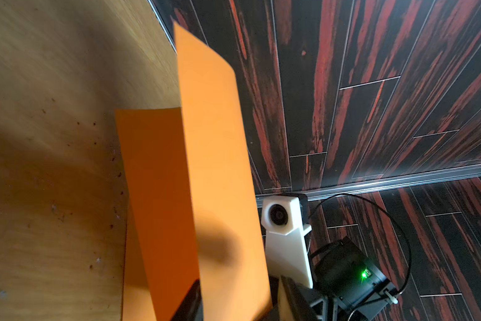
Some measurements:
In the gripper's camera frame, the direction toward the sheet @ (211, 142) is up.
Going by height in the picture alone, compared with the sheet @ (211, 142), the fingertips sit lower.
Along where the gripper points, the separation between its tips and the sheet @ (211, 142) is 3 centimeters.
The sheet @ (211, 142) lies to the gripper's left.
